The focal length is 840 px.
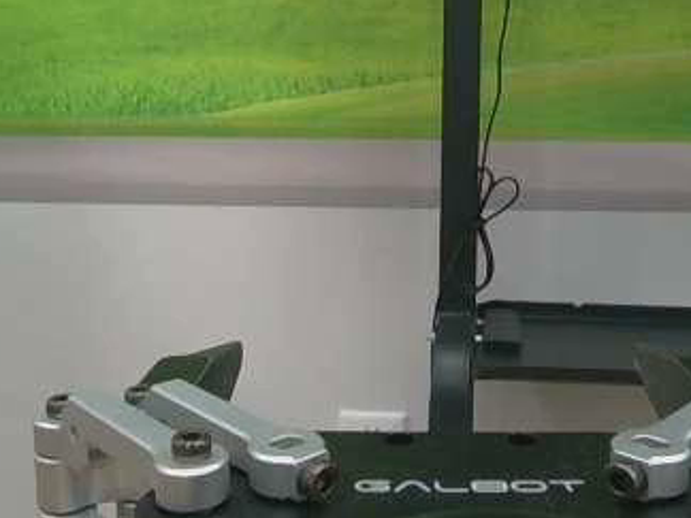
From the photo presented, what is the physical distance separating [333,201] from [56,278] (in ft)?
1.223

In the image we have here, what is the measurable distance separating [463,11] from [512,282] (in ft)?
1.139

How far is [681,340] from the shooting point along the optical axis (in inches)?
32.16

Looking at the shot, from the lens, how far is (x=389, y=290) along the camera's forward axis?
3.440 feet

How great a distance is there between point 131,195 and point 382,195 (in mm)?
318

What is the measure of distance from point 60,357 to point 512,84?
0.673 m

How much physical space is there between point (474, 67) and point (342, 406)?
46.4 centimetres

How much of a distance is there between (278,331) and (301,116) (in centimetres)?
27.2

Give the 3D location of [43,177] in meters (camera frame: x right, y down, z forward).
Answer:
(-0.383, -0.105, 1.081)

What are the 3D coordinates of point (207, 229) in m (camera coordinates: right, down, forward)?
(-0.172, -0.040, 1.065)

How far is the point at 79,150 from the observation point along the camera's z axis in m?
1.069

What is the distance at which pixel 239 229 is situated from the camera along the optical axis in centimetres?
105.9

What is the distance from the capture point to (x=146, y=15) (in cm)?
102.9

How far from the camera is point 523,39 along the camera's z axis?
97.6cm

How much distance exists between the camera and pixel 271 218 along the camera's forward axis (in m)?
1.052

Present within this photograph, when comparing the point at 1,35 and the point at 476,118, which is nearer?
the point at 476,118

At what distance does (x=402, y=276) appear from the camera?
1043 mm

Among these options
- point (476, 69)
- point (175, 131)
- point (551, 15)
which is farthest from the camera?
point (175, 131)

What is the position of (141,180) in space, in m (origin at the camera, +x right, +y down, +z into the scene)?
(-0.256, -0.101, 1.065)

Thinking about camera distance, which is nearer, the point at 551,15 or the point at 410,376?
the point at 551,15

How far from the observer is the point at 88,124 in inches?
41.80

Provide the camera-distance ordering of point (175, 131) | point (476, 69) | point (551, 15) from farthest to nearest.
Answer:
point (175, 131)
point (551, 15)
point (476, 69)

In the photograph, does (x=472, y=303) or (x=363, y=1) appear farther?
(x=363, y=1)
